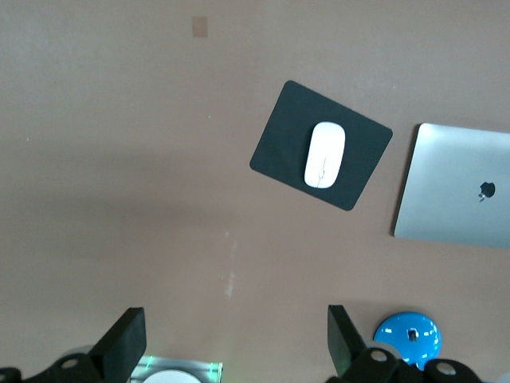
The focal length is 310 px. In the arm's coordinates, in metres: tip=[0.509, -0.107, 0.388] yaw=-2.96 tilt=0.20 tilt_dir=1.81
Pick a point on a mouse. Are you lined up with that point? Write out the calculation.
Mouse: pixel (324, 155)
Going straight down, the gripper lands at: (248, 166)
Offset right in the image ~ 0.130 m
Offset up in the image ~ 0.017 m
Image right, in the arm's axes = (cos(yaw), sin(yaw)) = (cos(-2.96), sin(-2.96)) = (-0.984, -0.181)
Image up, in the arm's axes = (-sin(yaw), cos(yaw)) = (0.181, -0.984)
Move = offset right * image right + offset up * image up = 0.130 * (-0.984, -0.181) + 0.017 * (0.181, -0.984) = (-0.125, -0.040) m
Target = tip + move = (0.509, -0.107) + (-0.125, -0.040) = (0.384, -0.147) m
Length of the move = sqrt((-0.125)**2 + (-0.040)**2) = 0.131 m
Lined up (within 0.02 m)? 0.131 >= 0.02, so no
